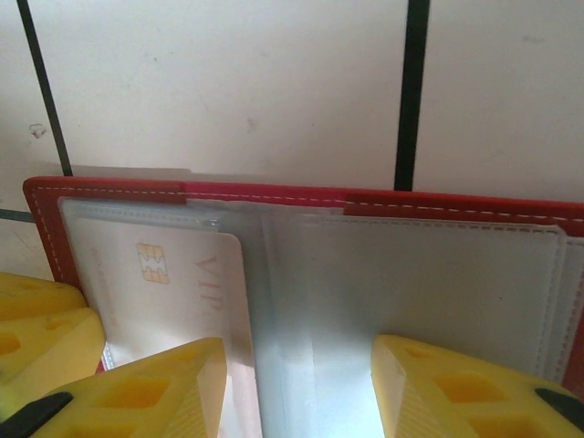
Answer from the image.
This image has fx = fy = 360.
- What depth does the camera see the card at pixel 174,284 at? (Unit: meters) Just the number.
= 0.102
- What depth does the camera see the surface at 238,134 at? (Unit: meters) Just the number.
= 0.087
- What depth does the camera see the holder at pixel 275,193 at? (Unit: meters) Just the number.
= 0.086
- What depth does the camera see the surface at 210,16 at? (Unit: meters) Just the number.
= 0.079
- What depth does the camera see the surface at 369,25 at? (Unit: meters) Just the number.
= 0.069
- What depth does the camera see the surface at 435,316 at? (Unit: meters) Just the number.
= 0.083
